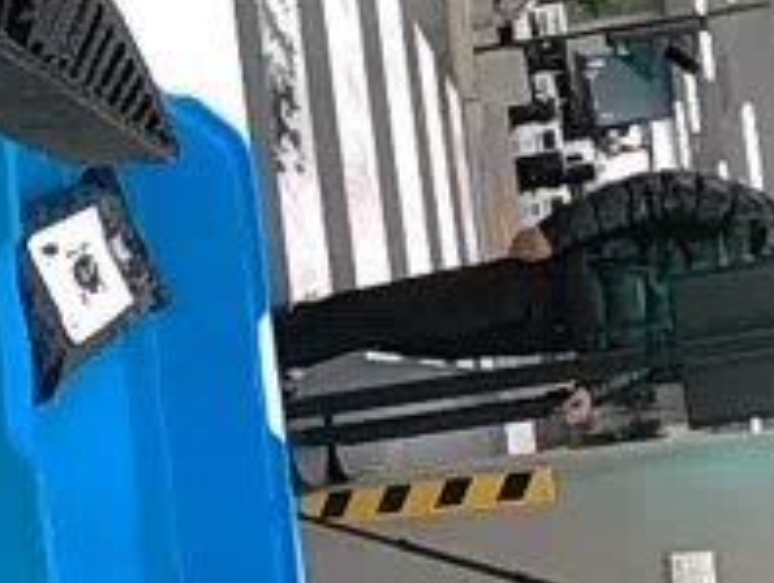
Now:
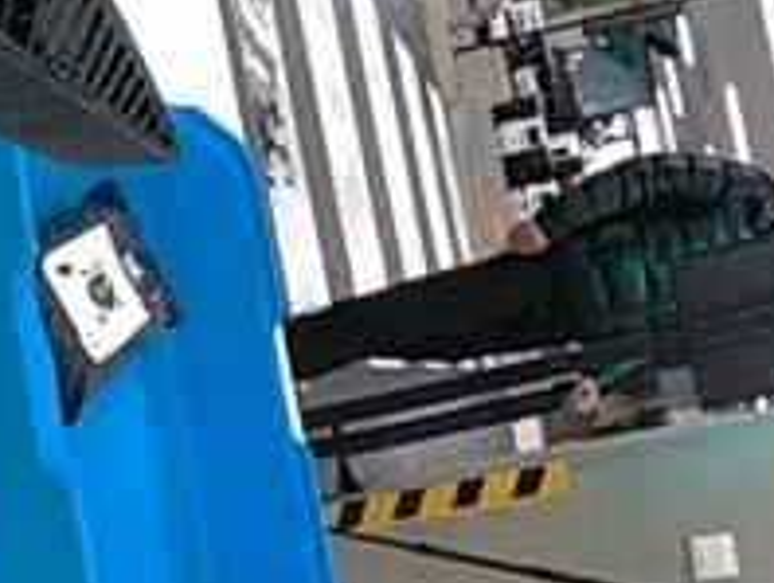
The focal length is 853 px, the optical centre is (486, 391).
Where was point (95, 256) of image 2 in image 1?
[83, 237]
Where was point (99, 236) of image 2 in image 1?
[89, 219]
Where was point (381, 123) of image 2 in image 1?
[396, 116]
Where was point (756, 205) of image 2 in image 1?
[760, 231]
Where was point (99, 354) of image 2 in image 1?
[80, 334]
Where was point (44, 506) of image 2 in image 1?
[9, 482]
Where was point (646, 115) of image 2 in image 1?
[663, 127]
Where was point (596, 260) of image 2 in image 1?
[597, 272]
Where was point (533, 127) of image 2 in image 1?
[549, 131]
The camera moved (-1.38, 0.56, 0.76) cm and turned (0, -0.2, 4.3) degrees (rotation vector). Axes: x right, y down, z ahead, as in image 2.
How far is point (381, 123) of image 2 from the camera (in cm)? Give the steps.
Match in image 1: (396, 116)
Lens distortion: small
Without the rotation = (396, 116) rotated by (0, 0.2, -4.3) degrees = (379, 124)
Parallax in x = 379 - 381 = -2 px, too small to triangulate
Depth ≈ 449.6 cm
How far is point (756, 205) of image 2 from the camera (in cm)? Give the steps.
Match in image 1: (760, 231)
Lens distortion: small
Without the rotation = (760, 231) rotated by (0, 0.2, -4.3) degrees = (750, 211)
Parallax in x = 750 - 756 = -6 px, too small to triangulate
Depth ≈ 236.5 cm
